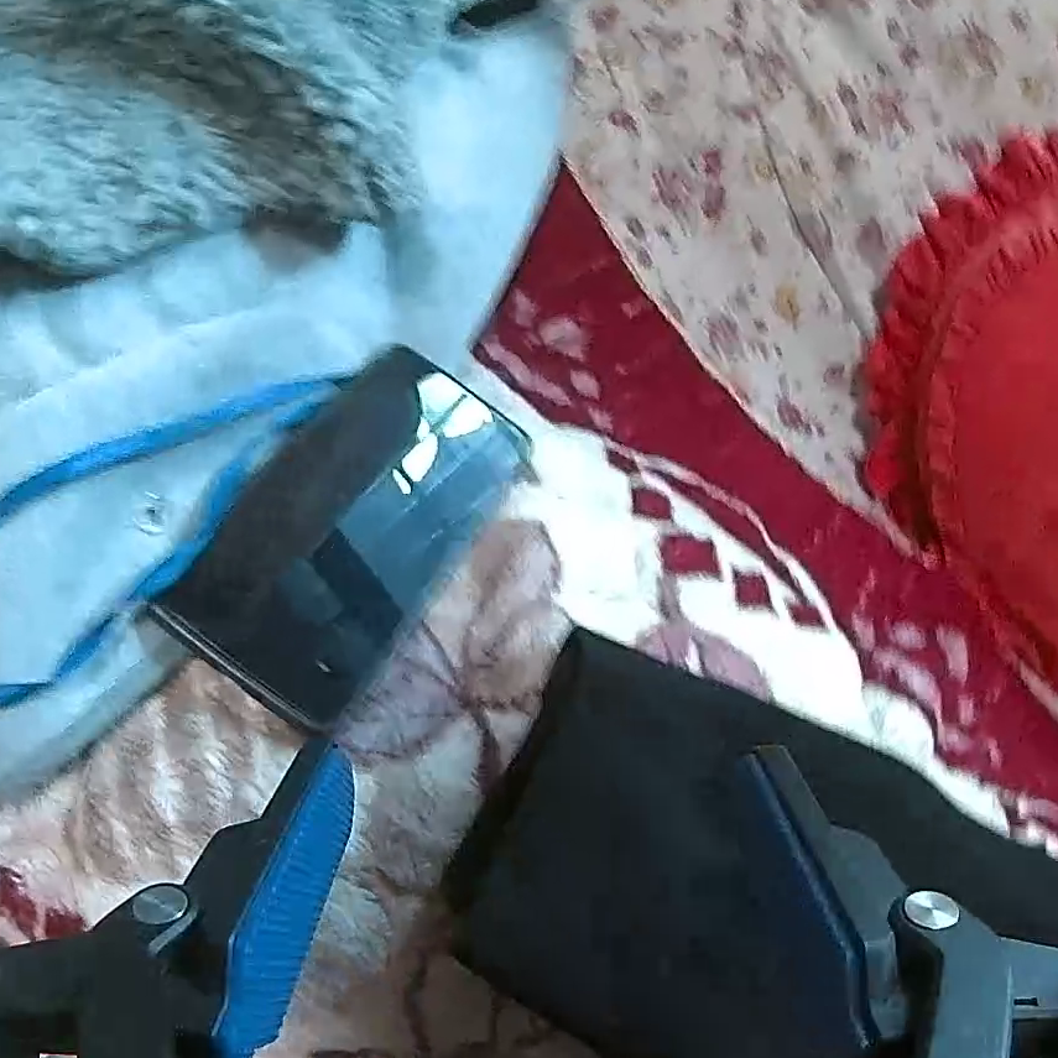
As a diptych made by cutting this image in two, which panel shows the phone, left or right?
left

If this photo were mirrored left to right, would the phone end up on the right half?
yes

